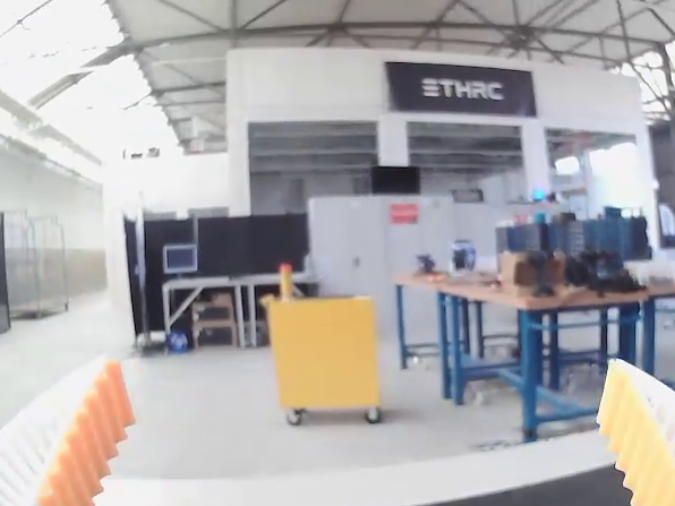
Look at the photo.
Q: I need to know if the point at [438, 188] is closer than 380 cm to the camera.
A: no
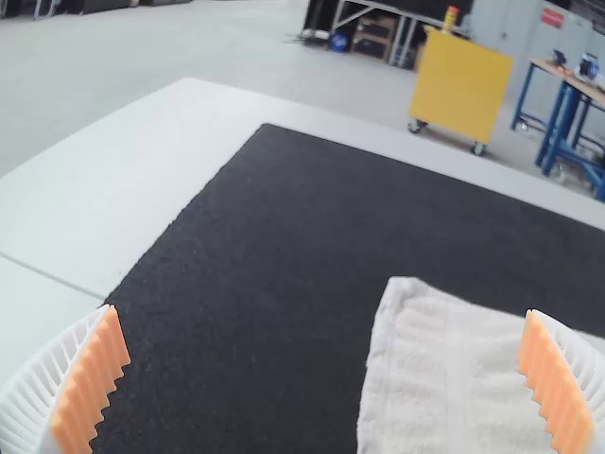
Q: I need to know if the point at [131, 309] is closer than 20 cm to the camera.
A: no
